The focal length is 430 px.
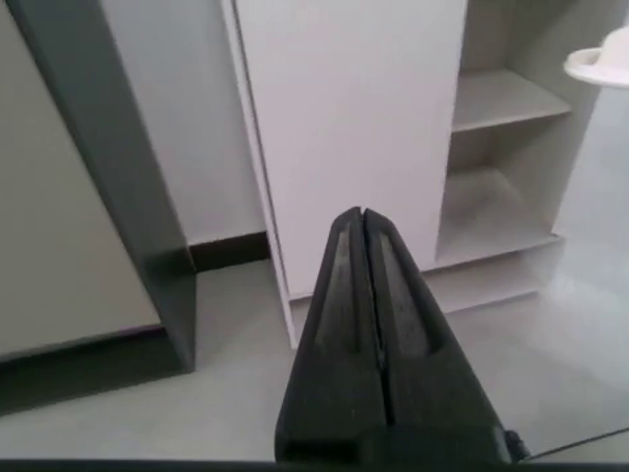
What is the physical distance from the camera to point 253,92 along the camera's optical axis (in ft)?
1.159

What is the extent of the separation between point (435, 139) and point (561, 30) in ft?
0.741

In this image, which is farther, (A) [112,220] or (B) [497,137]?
(B) [497,137]

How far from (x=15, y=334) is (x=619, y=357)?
2.375 ft

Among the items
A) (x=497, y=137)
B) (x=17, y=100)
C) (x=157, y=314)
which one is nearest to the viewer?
(x=17, y=100)

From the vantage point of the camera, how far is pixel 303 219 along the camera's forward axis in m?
0.443

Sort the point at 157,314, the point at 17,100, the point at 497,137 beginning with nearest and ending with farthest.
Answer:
the point at 17,100, the point at 157,314, the point at 497,137

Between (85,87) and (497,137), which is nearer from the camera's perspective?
(85,87)

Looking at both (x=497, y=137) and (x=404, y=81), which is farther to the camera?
(x=497, y=137)

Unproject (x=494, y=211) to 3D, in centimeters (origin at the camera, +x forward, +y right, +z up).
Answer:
(59.3, 25.4, 3.4)

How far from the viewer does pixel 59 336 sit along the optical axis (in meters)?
0.474

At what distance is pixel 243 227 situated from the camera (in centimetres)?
68.8

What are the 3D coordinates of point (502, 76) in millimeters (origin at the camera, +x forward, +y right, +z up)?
(566, 253, 214)

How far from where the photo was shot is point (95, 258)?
423 mm

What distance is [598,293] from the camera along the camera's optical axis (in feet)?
2.001

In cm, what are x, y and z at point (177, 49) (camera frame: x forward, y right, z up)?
(52.1, -16.5, 22.5)

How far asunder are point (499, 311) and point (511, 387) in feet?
0.381

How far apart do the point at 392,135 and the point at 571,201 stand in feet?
0.879

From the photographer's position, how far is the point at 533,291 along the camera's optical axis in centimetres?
62.1

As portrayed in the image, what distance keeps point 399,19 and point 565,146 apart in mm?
287

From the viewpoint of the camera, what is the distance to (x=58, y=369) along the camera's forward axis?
1.831ft

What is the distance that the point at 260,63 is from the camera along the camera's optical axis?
34.0 centimetres

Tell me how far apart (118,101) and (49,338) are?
270mm
